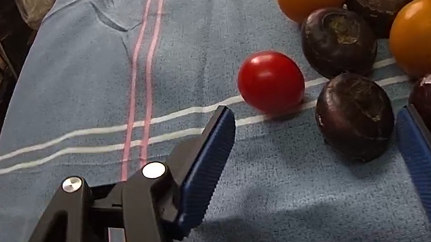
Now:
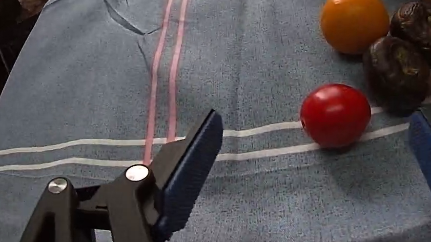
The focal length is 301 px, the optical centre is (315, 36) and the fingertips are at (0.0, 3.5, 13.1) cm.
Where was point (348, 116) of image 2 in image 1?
[279, 82]
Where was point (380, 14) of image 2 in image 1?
out of view
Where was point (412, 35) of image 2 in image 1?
[361, 2]
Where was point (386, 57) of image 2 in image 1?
[320, 28]
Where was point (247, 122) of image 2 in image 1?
[211, 98]
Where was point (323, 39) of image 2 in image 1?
[281, 13]
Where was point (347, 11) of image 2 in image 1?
out of view
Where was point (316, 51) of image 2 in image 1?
[276, 25]
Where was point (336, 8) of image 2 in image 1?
out of view
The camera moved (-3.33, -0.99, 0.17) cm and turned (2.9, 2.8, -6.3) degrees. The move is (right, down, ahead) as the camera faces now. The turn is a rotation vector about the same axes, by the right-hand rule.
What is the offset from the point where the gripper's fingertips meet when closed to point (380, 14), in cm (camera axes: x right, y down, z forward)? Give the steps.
Match in image 1: out of view, so can't triangulate
Depth ≈ 16.6 cm
Right of the camera = (x - centre x) · depth / focal length = (380 - 315) · 16.6 / 301 = 3.6 cm
Down from the camera = (y - centre y) · depth / focal length = (14 - 36) · 16.6 / 301 = -1.2 cm
Offset = (right, down, depth) - fingertips = (3.6, -1.2, 16.6) - (0.0, 3.5, 13.1) = (3.6, -4.7, 3.5) cm
If I closed now, would that point be between the fingertips? no
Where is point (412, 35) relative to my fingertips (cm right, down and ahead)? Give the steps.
Match in image 1: (361, 2)
Lens distortion: small
With the camera's turn undone = (361, 2) rotated by (-2.9, -2.8, 6.3) degrees = (348, 22)
Disparity in x = 348 - 412 = -64 px
Pixels from centre = 348 - 315 = 33 px
Depth = (focal length · move right - pixels from centre · move ahead) / disparity = (301 · (-3.33) - 33 · 0.17) / (-64) = (-1002.33 - 5.61) / (-64) = -1007.94 / (-64) = 15.7 cm
Right of the camera ≈ 5.3 cm
Down from the camera ≈ 0.0 cm
Offset = (right, down, depth) - fingertips = (5.3, 0.0, 15.7) - (0.0, 3.5, 13.1) = (5.3, -3.5, 2.6) cm
If I closed now, would that point be between the fingertips? no
